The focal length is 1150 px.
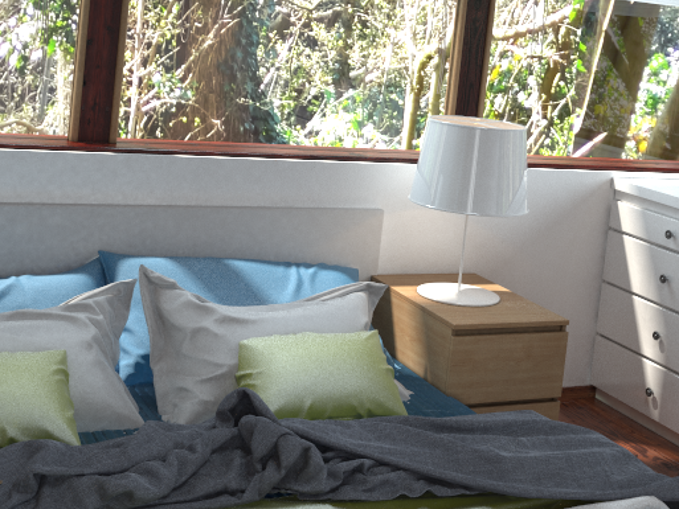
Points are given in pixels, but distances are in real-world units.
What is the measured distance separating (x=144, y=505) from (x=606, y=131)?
271cm

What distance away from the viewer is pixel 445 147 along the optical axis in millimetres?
3676

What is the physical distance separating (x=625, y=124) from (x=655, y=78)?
0.24m

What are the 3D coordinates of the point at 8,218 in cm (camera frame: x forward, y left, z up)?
(354, 98, 11)

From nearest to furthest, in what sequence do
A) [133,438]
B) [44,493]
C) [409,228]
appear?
1. [44,493]
2. [133,438]
3. [409,228]

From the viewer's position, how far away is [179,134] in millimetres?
3865

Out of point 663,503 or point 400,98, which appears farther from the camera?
point 400,98

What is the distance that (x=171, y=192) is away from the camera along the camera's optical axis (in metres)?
3.76

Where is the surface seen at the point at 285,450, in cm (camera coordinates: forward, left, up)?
(257, 11, -41)

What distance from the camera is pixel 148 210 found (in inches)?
146

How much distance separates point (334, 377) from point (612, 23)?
6.82 feet

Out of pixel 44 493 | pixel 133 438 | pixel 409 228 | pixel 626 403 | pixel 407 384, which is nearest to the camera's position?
pixel 44 493

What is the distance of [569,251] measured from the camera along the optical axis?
4.46 metres

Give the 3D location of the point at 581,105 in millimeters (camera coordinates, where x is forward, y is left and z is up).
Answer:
(4491, -958, 587)

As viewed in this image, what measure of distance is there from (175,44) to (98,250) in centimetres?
71

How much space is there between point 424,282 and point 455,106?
685 mm

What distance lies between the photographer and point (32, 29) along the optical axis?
3.59m

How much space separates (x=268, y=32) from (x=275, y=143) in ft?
1.27

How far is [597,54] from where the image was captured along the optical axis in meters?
4.47

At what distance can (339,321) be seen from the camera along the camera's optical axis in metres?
3.45

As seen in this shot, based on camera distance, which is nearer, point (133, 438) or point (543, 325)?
point (133, 438)

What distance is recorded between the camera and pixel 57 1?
3602 millimetres

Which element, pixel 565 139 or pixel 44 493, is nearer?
pixel 44 493
